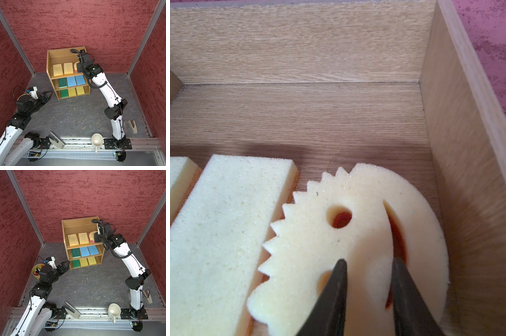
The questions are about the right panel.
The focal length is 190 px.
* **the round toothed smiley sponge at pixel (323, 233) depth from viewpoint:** 11 centimeters.
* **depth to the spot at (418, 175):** 16 centimeters.
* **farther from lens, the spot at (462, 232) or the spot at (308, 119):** The spot at (308, 119).
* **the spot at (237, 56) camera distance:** 23 centimeters.
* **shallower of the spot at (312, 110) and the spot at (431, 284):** The spot at (431, 284).
